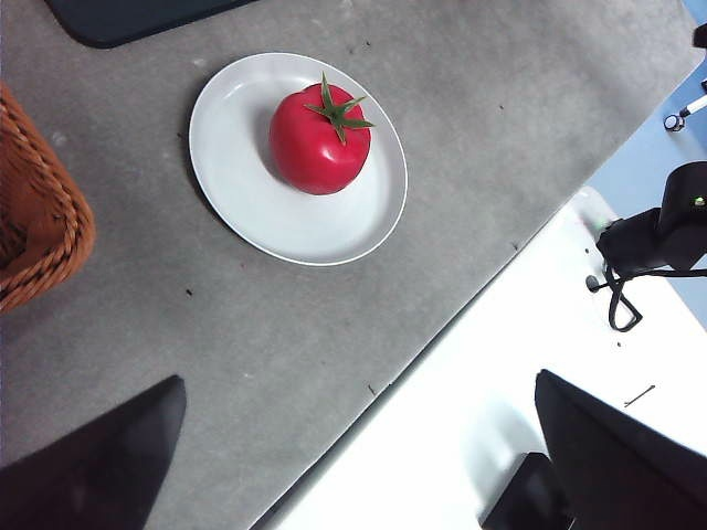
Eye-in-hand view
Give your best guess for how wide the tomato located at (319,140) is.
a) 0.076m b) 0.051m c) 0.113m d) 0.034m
a)

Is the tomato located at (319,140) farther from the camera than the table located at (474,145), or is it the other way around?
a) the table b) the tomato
a)

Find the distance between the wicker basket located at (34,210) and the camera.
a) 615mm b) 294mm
b)

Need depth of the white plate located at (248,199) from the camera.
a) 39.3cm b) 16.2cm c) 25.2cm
a)

